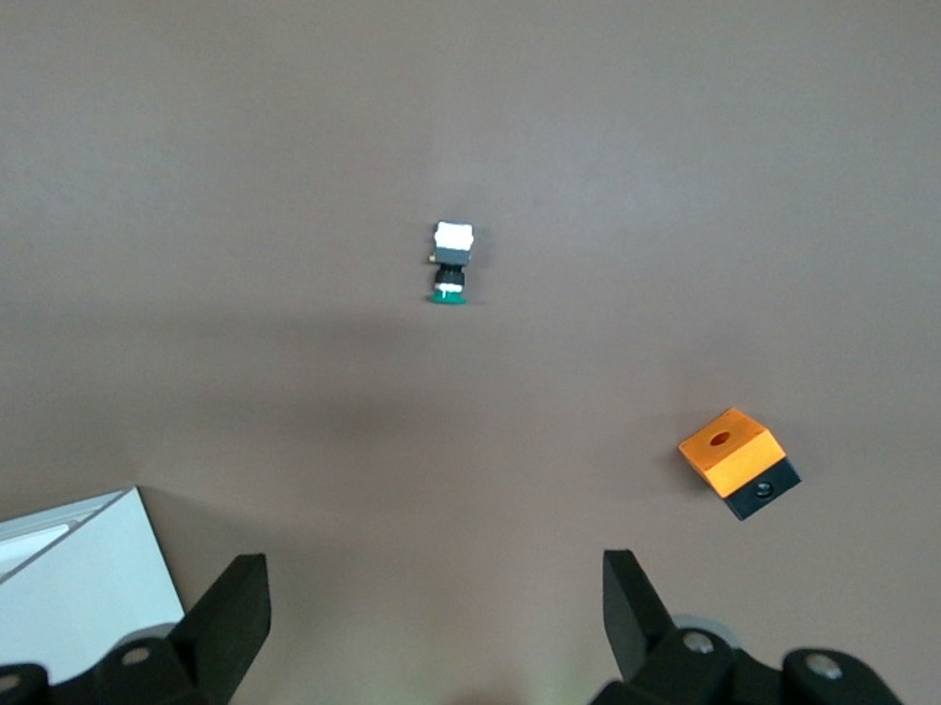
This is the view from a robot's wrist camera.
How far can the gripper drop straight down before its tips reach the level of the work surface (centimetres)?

42.8cm

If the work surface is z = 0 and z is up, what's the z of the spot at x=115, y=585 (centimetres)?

8.9cm

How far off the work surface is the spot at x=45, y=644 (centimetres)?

18.1cm

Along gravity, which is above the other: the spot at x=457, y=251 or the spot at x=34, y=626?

the spot at x=34, y=626

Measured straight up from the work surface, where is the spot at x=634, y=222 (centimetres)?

0.0cm

